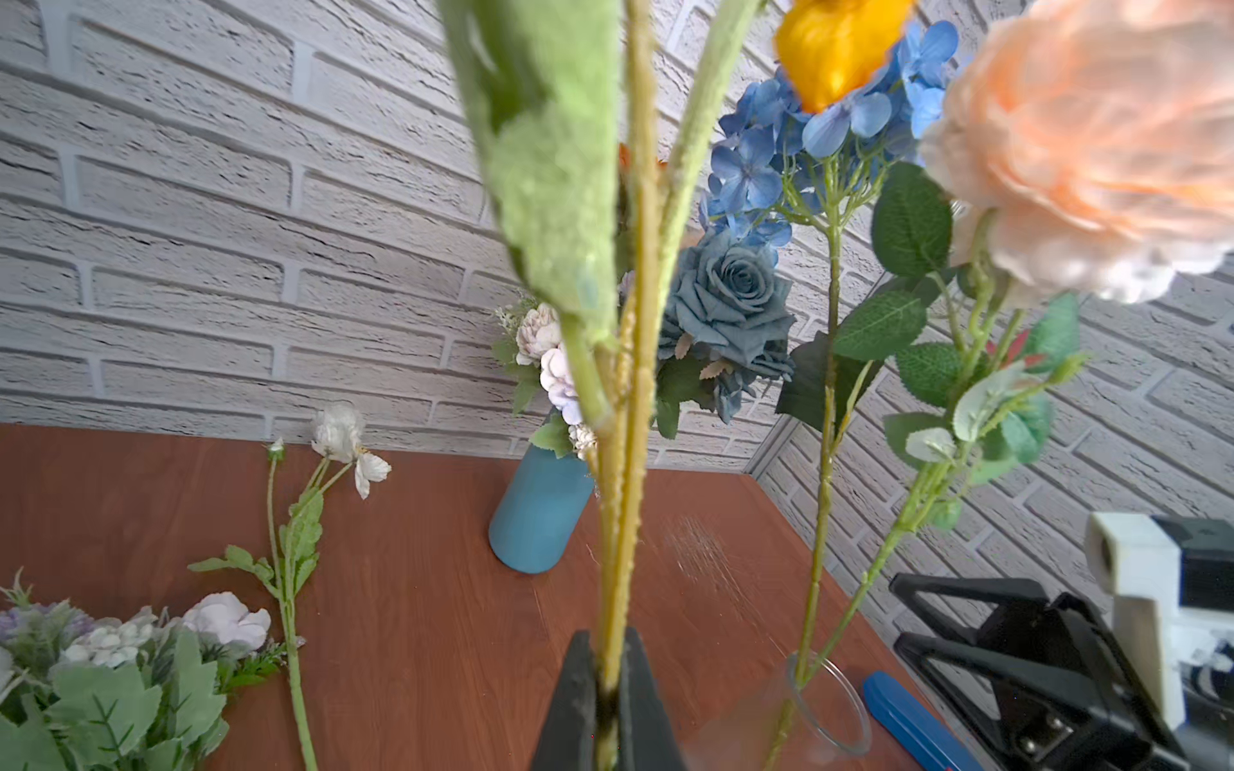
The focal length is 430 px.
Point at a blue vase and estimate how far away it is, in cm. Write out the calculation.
Pixel: (537, 515)
Edges: (505, 494), (575, 527)
Size in the image = sqrt((575 - 505)^2 + (527 - 494)^2) = 77 px
Physical size ≈ 8.8 cm
Depth = focal length * physical size / size in the image = 430 * 8.8 / 77 = 49.1 cm
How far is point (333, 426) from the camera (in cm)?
53.2
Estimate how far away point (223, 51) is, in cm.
35.1
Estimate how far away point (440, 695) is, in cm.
39.4
